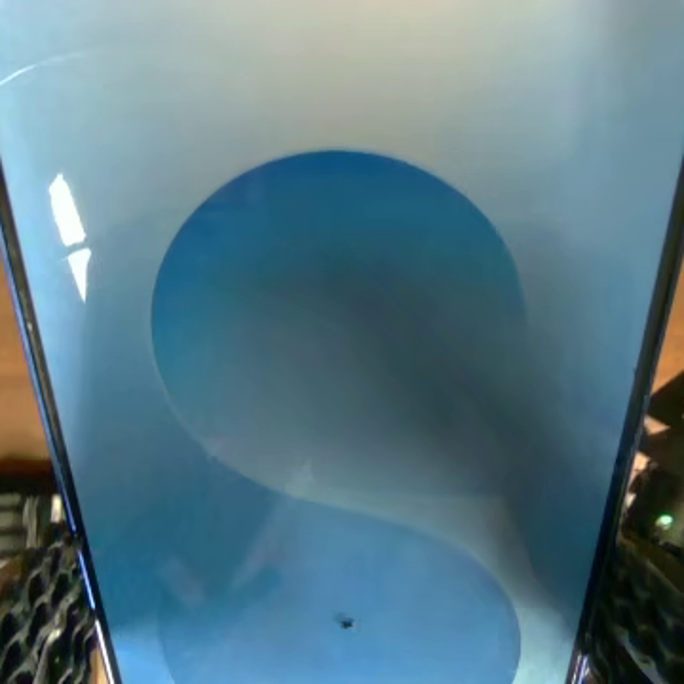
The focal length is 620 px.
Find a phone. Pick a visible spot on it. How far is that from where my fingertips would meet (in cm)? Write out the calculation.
Where the fingertips would meet: at (341, 561), depth ≈ 9.5 cm
Phone: at (342, 198), depth ≈ 6.8 cm
Ahead = object depth - fingertip depth = 6.8 - 9.5 = -2.7 cm
Right of the fingertips ≈ 0.0 cm
Down from the fingertips ≈ -5.0 cm
Total distance = sqrt(ahead^2 + right^2 + down^2) = sqrt((-2.7)^2 + 0.0^2 + (-5.0)^2) = 5.7 cm
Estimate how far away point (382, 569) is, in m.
0.088
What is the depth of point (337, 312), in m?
0.073
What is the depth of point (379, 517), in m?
0.084
